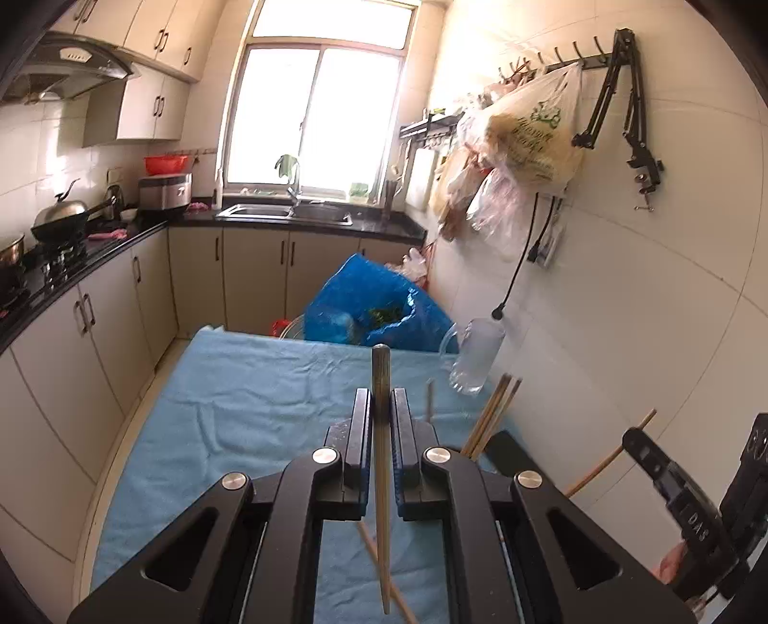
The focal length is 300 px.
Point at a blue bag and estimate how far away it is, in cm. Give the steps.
Location: (375, 303)
Endpoints: (316, 295), (441, 308)
Apparent size = sqrt((441 - 316)**2 + (308 - 295)**2) = 126 px
Real size ~ 39.9 cm
Distance from the camera = focal length * real size / apparent size = 300 * 39.9 / 126 = 95.0 cm
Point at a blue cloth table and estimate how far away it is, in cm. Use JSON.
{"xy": [231, 394], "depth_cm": 48.1}
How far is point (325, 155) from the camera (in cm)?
179.8
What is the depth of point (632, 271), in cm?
39.6
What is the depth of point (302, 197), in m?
1.76
